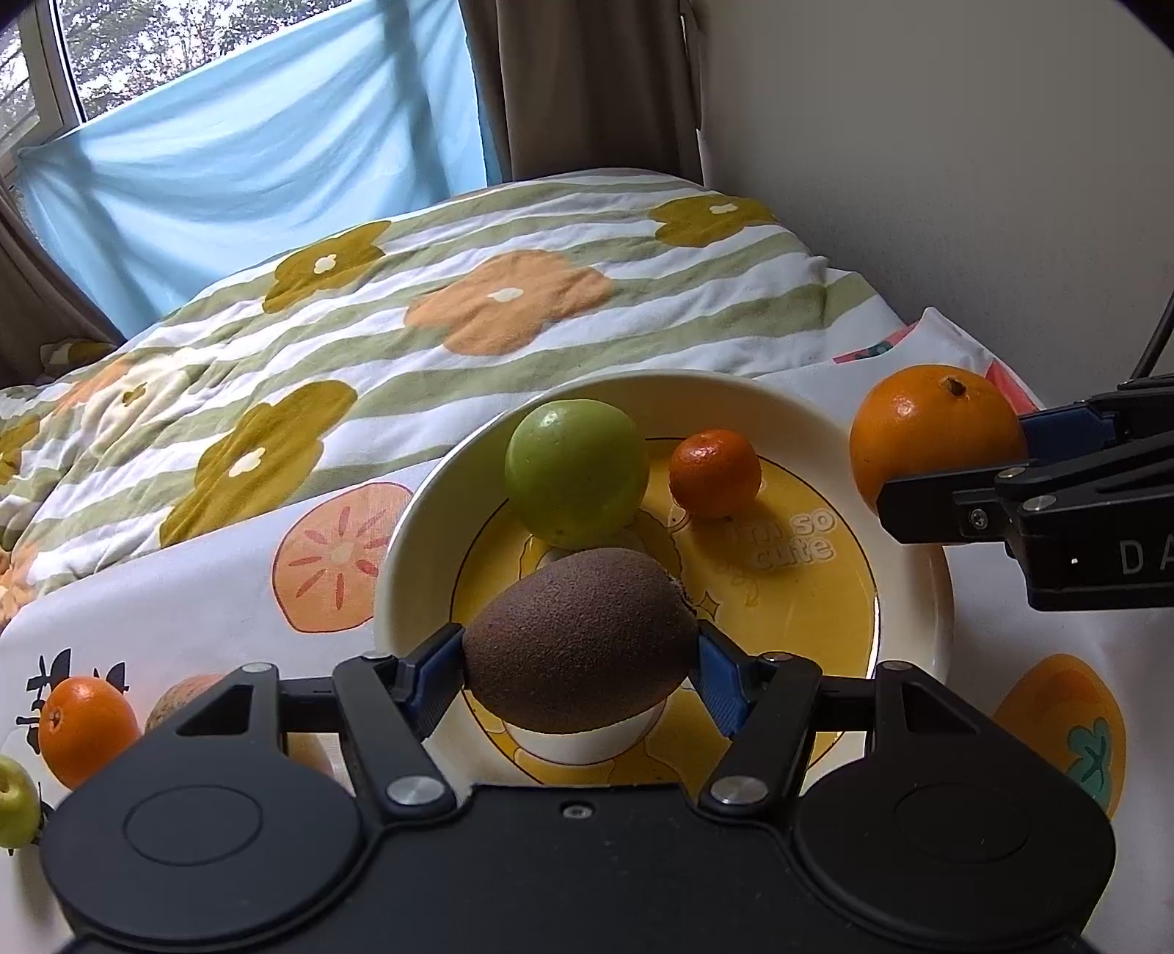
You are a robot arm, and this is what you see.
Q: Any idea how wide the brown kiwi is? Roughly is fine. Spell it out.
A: six centimetres
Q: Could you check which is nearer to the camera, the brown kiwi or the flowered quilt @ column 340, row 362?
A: the brown kiwi
